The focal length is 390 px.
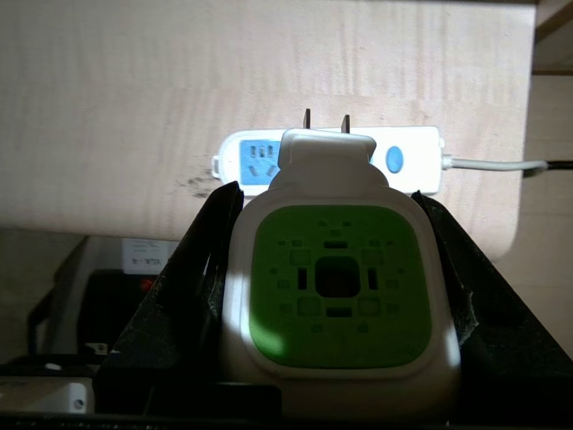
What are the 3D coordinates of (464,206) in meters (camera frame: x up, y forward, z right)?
(0.008, 0.341, 0.162)

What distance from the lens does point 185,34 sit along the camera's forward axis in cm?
38.0

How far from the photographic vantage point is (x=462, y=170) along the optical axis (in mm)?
342

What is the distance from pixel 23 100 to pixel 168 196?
188mm

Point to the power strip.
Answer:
(411, 158)

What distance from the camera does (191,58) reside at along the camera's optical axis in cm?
37.8

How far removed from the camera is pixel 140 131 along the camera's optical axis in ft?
1.238

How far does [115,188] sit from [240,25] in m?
0.204

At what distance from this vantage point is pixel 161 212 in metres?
0.368

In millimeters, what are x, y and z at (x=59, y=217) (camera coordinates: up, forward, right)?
(-3, 377, -225)

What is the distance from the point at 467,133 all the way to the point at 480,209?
0.236 feet

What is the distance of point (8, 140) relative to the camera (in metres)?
0.391

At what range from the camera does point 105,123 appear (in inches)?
15.03

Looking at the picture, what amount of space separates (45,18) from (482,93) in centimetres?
44.8

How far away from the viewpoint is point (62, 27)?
39.3cm
